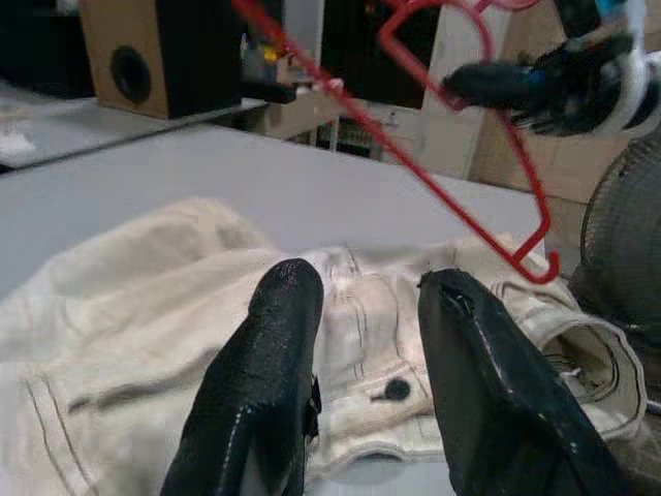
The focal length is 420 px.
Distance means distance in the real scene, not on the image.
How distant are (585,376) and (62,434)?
35.3 centimetres

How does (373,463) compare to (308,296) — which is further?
(373,463)

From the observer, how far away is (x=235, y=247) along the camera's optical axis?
0.427 metres

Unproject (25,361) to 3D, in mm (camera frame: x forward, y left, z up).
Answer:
(281, 209, -74)

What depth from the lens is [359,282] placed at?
0.367 metres

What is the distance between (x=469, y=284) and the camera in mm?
86

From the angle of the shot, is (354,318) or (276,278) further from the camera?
(354,318)

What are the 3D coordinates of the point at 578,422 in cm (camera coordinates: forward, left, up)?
(6.0, -3.5, -2.5)

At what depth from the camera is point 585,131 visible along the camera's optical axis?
1.052ft

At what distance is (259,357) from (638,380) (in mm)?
321

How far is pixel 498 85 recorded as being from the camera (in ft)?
0.983

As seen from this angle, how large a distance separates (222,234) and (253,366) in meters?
0.379

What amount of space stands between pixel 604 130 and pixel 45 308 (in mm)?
437

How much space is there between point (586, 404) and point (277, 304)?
315 mm

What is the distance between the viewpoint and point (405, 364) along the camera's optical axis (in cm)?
32.9

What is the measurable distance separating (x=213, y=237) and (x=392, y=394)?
23.1 centimetres

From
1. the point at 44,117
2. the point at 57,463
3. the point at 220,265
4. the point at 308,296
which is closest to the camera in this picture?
the point at 308,296

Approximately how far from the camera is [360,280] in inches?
14.65

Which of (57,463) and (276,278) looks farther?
(57,463)

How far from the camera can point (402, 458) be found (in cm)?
27.1

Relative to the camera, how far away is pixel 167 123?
91.4 centimetres

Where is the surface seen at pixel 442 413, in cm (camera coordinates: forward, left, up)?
(8.2, -2.1, -3.2)

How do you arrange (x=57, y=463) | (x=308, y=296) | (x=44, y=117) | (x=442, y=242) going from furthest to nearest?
1. (x=44, y=117)
2. (x=442, y=242)
3. (x=57, y=463)
4. (x=308, y=296)
